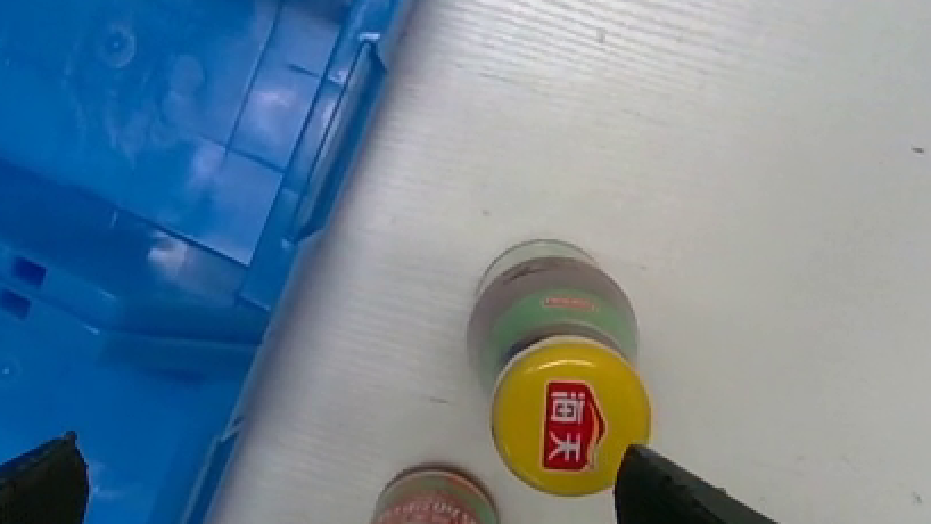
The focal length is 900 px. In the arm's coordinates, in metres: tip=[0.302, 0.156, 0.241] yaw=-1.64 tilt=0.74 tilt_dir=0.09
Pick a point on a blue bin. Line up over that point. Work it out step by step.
Blue bin: pixel (23, 74)
Where the gripper would land: (451, 316)
Error right in the picture ≈ -0.183 m
Error up in the picture ≈ 0.100 m
Picture right, in the arm's axes = (cos(yaw), sin(yaw)) = (cos(-1.64), sin(-1.64)) = (-0.069, -0.998)
Picture up, in the arm's axes = (-sin(yaw), cos(yaw)) = (0.998, -0.069)
Move = error right × picture right + error up × picture up = -0.183 × (-0.069, -0.998) + 0.100 × (0.998, -0.069) = (0.112, 0.176) m
Target = tip + move = (0.302, 0.156) + (0.112, 0.176) = (0.414, 0.332) m
Length of the move = √(0.112² + 0.176²) = 0.209 m
Already lined up (within 0.02 m)? 0.209 ≥ 0.02, so no
